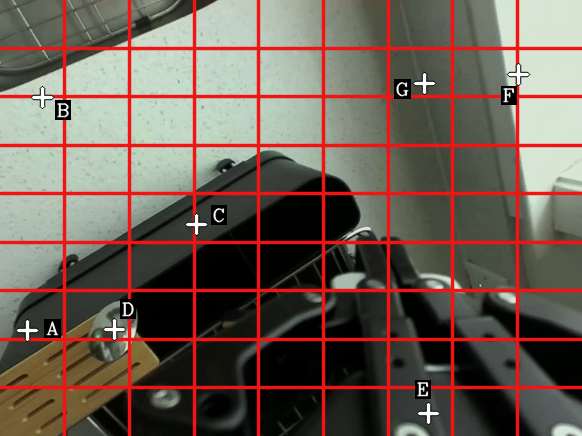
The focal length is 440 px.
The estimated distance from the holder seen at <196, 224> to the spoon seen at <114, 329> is 11.2cm.
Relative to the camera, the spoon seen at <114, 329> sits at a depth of 28.8cm.
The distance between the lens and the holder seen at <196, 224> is 37.1cm.
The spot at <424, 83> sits 57.6cm from the camera.
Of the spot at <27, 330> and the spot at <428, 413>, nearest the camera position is the spot at <428, 413>.
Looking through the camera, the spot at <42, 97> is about 42.5cm away.
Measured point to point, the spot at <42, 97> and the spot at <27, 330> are 22.0cm apart.
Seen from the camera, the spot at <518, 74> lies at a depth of 42.8cm.
